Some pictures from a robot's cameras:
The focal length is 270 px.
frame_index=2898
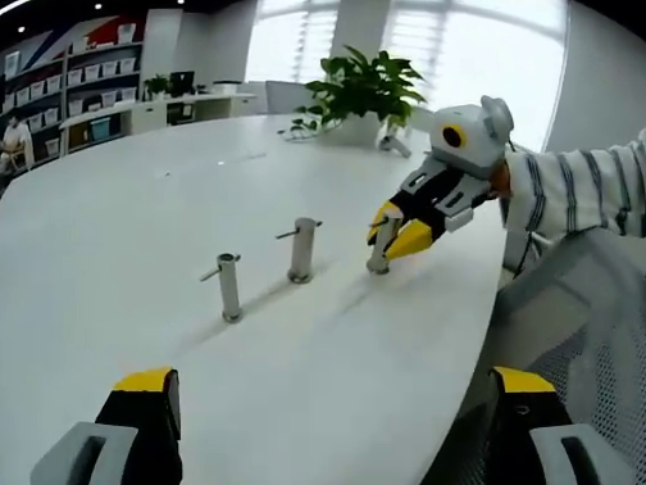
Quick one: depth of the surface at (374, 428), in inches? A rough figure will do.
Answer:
Approximately 6 inches.
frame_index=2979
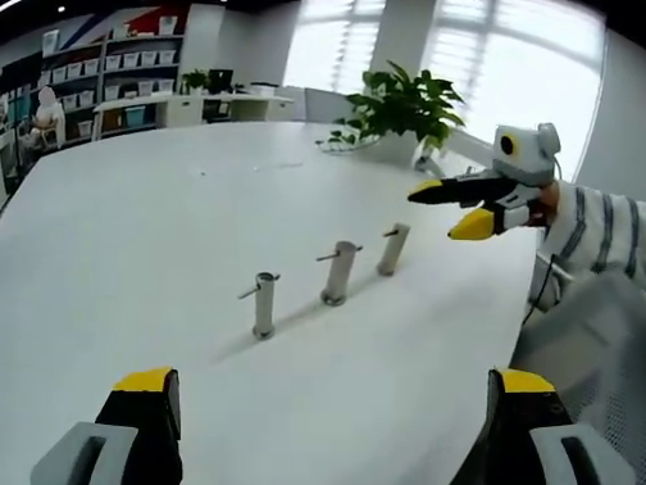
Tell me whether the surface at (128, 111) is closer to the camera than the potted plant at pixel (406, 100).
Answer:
No.
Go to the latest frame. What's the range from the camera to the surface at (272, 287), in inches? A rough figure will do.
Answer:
It's roughly 8 inches from the lens.
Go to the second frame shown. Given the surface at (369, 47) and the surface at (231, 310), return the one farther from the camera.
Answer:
I'd go with the surface at (369, 47).
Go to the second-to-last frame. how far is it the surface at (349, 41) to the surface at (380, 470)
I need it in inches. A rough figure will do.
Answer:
Looks like 128 inches.
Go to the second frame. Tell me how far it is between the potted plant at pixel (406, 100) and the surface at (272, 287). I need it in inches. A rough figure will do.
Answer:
Close to 33 inches.
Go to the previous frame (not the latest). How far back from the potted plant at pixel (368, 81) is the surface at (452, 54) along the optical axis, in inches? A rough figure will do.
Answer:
41 inches, approximately.
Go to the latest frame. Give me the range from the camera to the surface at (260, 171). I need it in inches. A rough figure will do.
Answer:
I'd say 22 inches.
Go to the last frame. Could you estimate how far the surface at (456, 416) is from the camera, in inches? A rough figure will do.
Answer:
I'd estimate 7 inches.
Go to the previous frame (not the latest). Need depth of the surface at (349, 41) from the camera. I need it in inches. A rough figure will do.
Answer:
The surface at (349, 41) sits about 93 inches away.
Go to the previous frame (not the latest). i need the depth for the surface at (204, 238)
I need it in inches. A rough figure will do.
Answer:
The surface at (204, 238) sits about 12 inches away.
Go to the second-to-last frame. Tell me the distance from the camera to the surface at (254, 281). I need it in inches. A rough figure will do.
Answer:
The depth is 10 inches.
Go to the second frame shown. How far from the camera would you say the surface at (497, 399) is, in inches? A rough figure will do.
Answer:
The camera is 3 inches from the surface at (497, 399).
